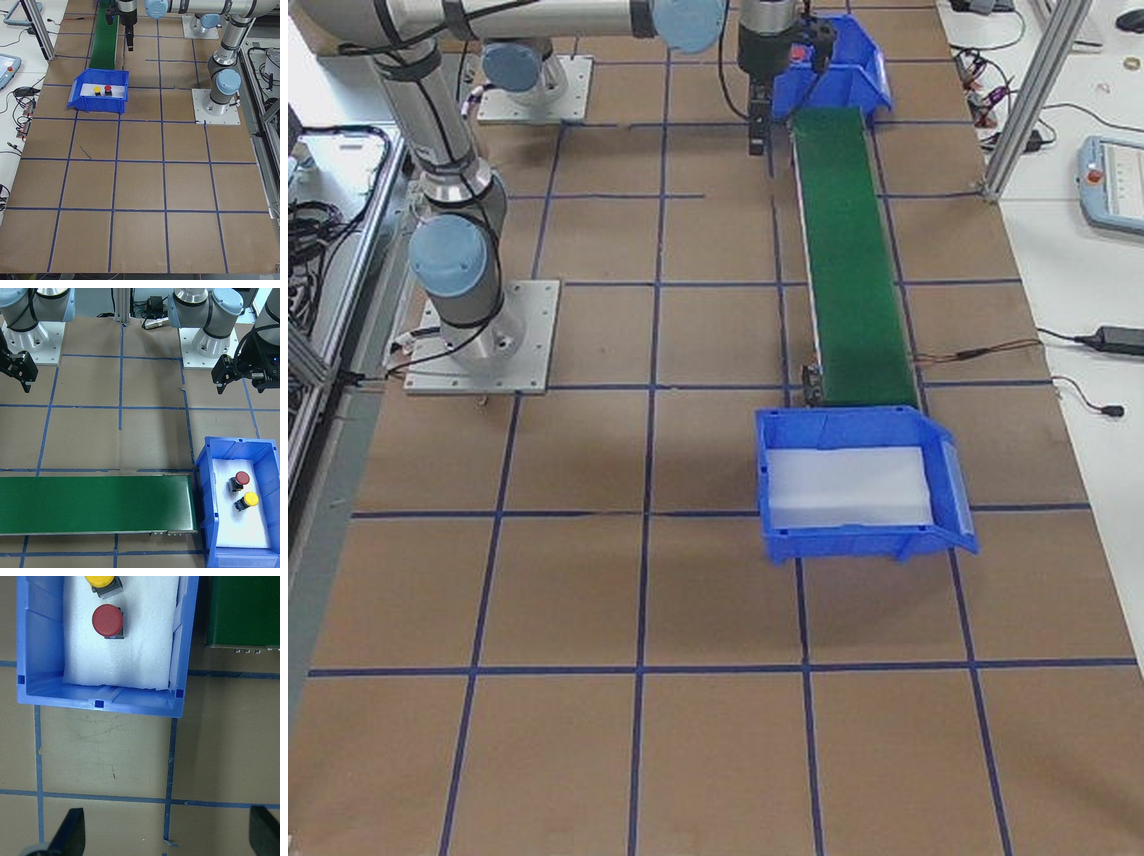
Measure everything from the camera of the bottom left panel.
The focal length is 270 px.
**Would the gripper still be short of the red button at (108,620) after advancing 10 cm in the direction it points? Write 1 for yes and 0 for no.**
1

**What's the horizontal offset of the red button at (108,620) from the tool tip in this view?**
left: 5.8 cm

